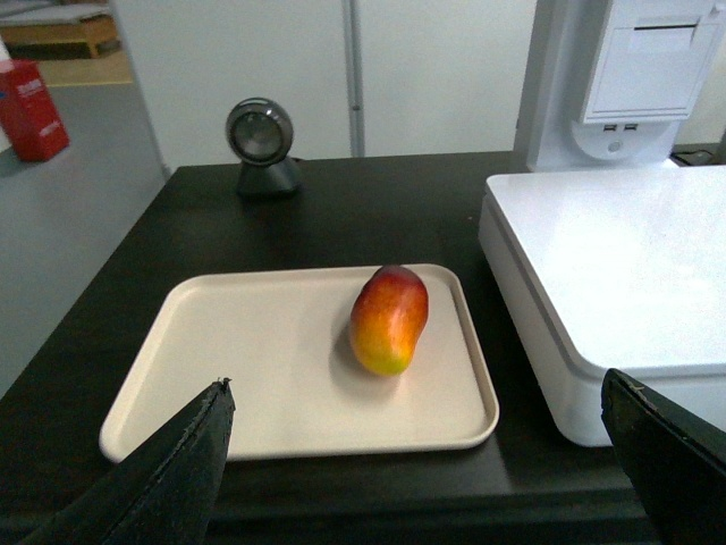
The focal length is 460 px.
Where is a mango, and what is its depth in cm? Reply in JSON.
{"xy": [389, 315], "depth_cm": 37.3}
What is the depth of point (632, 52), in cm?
46.5
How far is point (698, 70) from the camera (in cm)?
48.0
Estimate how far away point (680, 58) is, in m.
0.472
